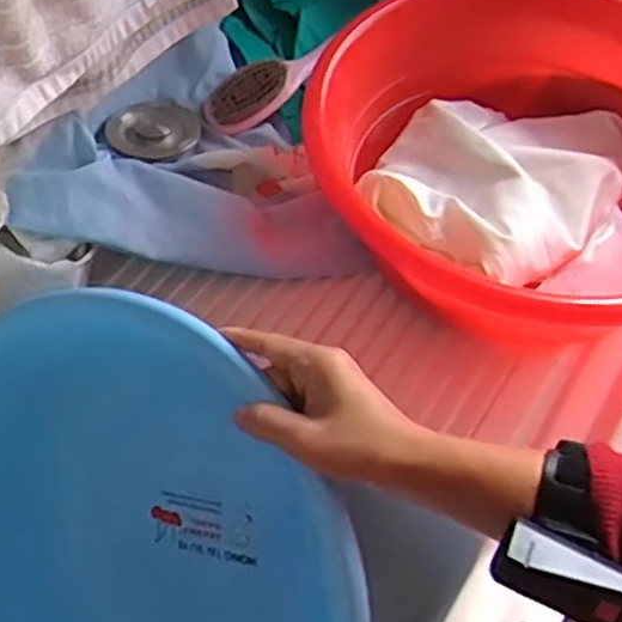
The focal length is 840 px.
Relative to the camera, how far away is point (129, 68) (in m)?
0.67

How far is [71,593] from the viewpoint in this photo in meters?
0.67

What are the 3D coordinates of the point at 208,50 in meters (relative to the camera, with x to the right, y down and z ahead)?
(-0.096, -0.243, 0.776)

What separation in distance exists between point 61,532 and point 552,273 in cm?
42.8

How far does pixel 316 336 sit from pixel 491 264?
0.523 ft

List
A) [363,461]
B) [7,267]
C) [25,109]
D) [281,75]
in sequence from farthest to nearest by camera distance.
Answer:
[281,75] > [7,267] > [25,109] > [363,461]

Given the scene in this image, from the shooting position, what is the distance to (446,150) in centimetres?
69.5

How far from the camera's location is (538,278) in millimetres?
633

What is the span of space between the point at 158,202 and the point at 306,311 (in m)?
0.15

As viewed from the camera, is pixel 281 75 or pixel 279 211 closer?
pixel 279 211

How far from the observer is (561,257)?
2.137 ft

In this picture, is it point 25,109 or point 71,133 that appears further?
point 71,133

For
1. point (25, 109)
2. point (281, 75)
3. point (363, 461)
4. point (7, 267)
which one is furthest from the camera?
point (281, 75)

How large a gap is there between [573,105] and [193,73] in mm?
352

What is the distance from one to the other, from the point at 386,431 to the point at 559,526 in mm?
101

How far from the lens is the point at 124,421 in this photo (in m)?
0.64

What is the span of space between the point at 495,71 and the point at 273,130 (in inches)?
8.52

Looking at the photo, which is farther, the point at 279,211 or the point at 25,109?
the point at 279,211

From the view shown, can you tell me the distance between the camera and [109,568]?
0.67 meters

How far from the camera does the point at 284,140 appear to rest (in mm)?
787

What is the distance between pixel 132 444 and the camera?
650mm

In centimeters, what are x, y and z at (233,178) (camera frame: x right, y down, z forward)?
(-6.8, -11.6, 73.4)

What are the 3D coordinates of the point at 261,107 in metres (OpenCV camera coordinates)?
(-0.045, -0.187, 0.763)
